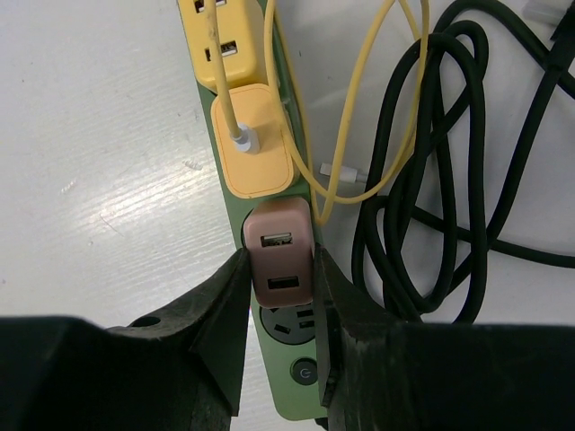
**Question:** Treated as a south-up map, would the yellow adapter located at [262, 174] lie to the north of the green power strip?
**Answer:** no

**Question:** Someone ordered these by distance from the lens, farthest first: the green power strip, then the brown USB charger plug. Is that correct or wrong?
**Answer:** correct

**Question:** In a coordinate system for this image where y increases upward, would the yellow adapter get a higher y value than the green power strip?
**Answer:** yes

